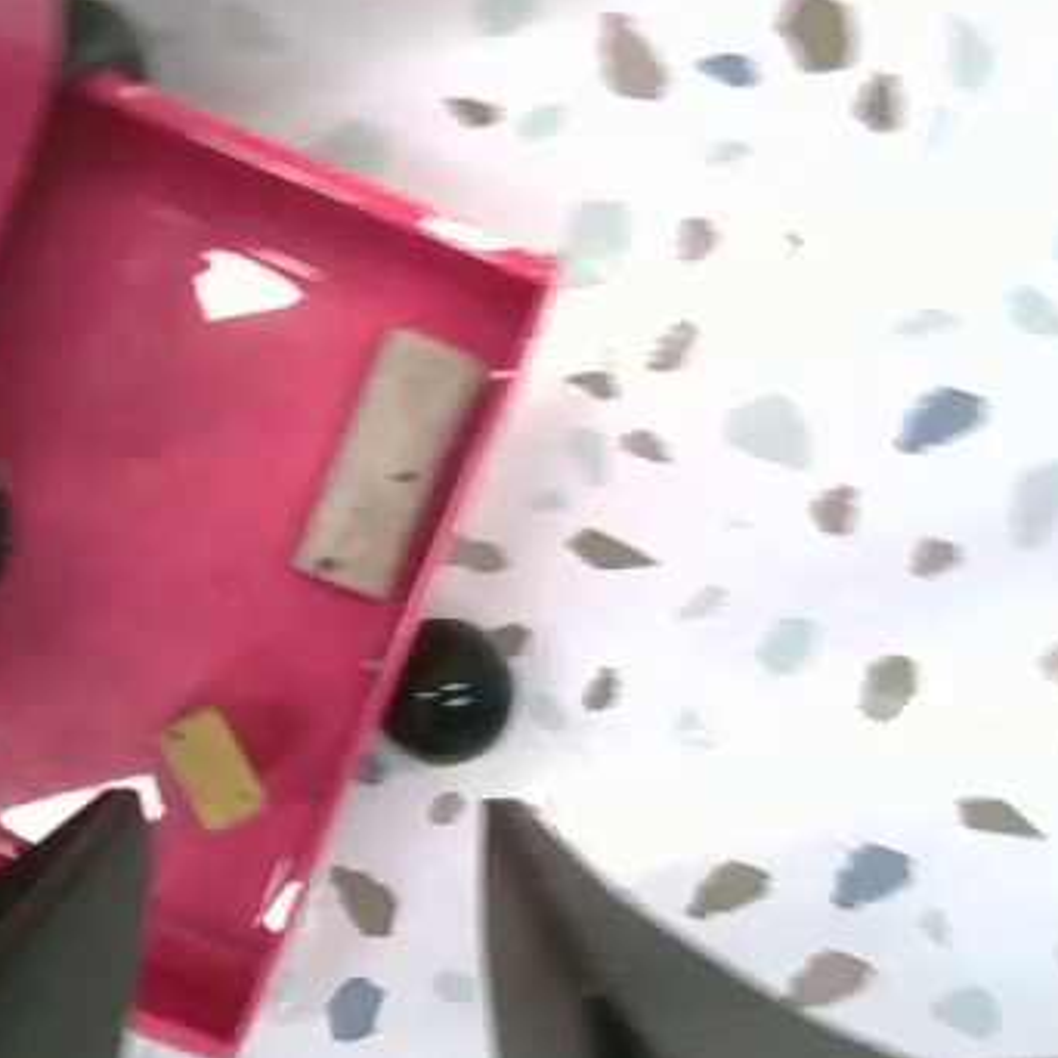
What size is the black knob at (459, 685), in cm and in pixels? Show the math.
Physical size ~ 2.8 cm
Edge pixels: (428, 759), (482, 631)
Size in the image = sqrt((482 - 428)**2 + (759 - 631)**2) = 139 px
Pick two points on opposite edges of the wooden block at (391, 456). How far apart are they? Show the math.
Physical size ~ 5.7 cm
Edge pixels: (335, 582), (441, 345)
Size in the image = sqrt((441 - 335)**2 + (582 - 345)**2) = 260 px
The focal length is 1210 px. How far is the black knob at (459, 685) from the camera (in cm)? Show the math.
Distance from the camera = focal length * physical size / size in the image = 1210 * 2.8 / 139 = 24.4 cm
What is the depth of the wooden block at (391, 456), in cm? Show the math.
Distance from the camera = focal length * physical size / size in the image = 1210 * 5.7 / 260 = 26.5 cm
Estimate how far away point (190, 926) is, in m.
0.28
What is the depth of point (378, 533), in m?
0.27
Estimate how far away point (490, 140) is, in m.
0.26
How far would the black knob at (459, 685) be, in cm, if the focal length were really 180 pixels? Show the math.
Distance from the camera = focal length * physical size / size in the image = 180 * 2.8 / 139 = 3.6 cm
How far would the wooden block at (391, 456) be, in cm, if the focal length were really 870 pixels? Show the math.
Distance from the camera = focal length * physical size / size in the image = 870 * 5.7 / 260 = 19.1 cm
